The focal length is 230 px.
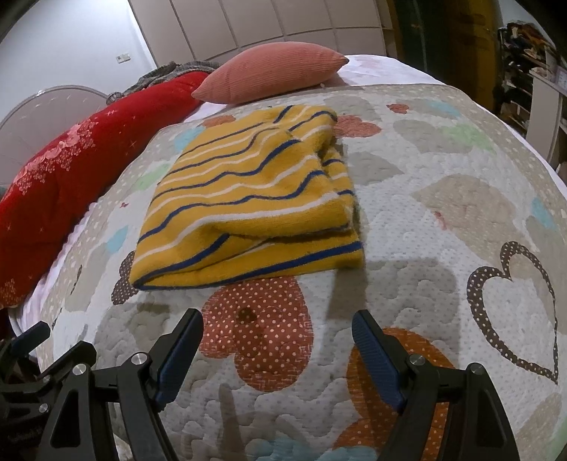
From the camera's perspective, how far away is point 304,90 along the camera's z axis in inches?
20.58

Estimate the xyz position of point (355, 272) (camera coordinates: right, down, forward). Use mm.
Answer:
(52, 30, 158)

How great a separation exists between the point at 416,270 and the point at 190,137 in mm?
514

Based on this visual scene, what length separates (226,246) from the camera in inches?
6.36

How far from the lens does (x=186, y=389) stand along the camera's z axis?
12.1 cm

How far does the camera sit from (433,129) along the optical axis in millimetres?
274

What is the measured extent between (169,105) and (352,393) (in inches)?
33.38

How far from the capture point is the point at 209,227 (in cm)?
15.3

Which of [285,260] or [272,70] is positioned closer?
[285,260]

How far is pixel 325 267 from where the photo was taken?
16.1 cm

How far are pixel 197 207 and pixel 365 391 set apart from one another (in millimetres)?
170

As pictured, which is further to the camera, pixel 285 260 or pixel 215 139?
pixel 215 139

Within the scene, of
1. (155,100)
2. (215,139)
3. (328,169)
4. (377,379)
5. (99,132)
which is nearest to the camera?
(377,379)

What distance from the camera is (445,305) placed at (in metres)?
0.12

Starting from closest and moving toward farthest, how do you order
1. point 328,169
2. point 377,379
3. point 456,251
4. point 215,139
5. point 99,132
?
point 377,379, point 456,251, point 328,169, point 215,139, point 99,132

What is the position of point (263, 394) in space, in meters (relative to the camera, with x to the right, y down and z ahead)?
(-0.011, 0.098, 0.113)

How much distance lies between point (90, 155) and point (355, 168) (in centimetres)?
57.2

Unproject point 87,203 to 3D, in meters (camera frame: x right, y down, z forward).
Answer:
(-0.477, -0.078, 0.410)

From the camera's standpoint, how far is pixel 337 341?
127 mm

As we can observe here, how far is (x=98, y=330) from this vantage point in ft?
0.56

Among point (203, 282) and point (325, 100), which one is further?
point (325, 100)

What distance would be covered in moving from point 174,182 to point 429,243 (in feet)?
0.78

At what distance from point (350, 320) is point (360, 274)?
0.04m
